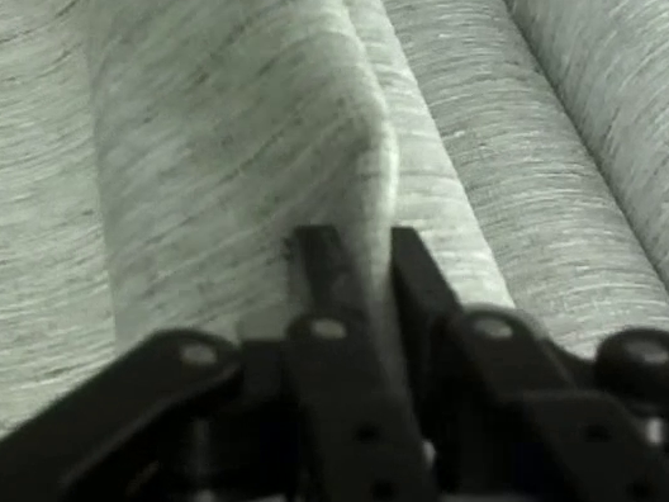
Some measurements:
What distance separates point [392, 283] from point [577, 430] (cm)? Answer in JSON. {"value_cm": 6.1}
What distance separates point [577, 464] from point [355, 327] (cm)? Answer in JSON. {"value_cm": 4.0}
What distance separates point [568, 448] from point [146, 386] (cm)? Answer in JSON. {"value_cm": 4.8}
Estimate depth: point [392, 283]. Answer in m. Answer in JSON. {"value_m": 0.163}
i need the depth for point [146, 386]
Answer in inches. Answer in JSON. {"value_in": 4.5}
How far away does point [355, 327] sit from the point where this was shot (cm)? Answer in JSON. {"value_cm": 13.2}
